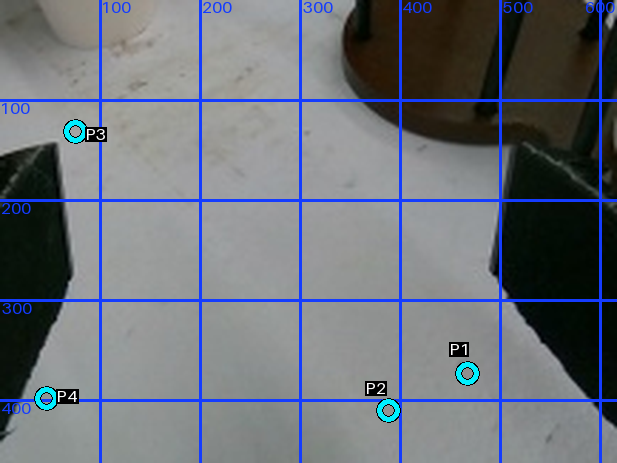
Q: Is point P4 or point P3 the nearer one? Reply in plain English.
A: Point P4 sits closer.
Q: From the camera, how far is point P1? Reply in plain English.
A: Depth: 186mm.
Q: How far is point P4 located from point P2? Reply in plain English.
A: Roughly 102mm in a straight line.
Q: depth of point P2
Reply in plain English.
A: Close to 179mm.
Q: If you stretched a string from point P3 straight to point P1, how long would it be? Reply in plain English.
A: Around 180mm, point to point.
